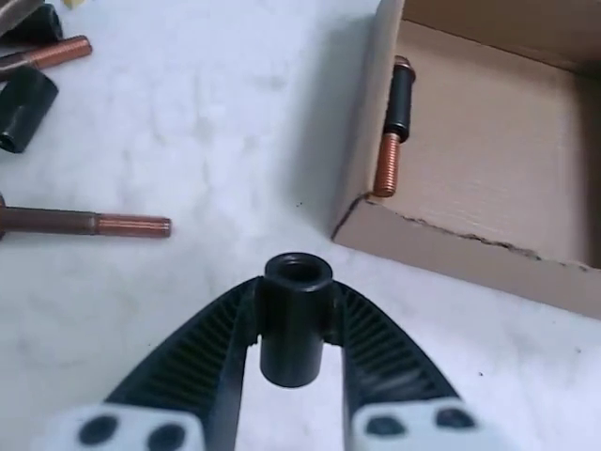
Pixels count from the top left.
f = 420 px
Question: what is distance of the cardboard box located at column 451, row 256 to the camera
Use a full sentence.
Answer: The distance between the lens and the cardboard box located at column 451, row 256 is 17.3 centimetres.

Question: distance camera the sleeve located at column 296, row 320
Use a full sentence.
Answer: The sleeve located at column 296, row 320 is at a depth of 12.0 centimetres.

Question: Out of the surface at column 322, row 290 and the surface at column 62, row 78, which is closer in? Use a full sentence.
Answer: Between the surface at column 62, row 78 and the surface at column 322, row 290, the nearer to the camera turns out to be the surface at column 322, row 290.

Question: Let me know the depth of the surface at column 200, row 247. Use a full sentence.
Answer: Seen from the camera, the surface at column 200, row 247 lies at a depth of 18.4 centimetres.

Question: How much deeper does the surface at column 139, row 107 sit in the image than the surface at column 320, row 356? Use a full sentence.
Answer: The extra depth of the surface at column 139, row 107 over the surface at column 320, row 356 is 7.1 centimetres.

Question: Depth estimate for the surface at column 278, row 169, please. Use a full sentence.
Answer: Along the camera's viewing axis, the surface at column 278, row 169 is 20.3 centimetres out.

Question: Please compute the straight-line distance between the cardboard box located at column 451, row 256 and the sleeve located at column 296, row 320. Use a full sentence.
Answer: The cardboard box located at column 451, row 256 and the sleeve located at column 296, row 320 sit about 8.2 centimetres from each other.

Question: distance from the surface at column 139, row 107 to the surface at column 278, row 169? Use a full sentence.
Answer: From the surface at column 139, row 107 to the surface at column 278, row 169 it is 7.2 centimetres.

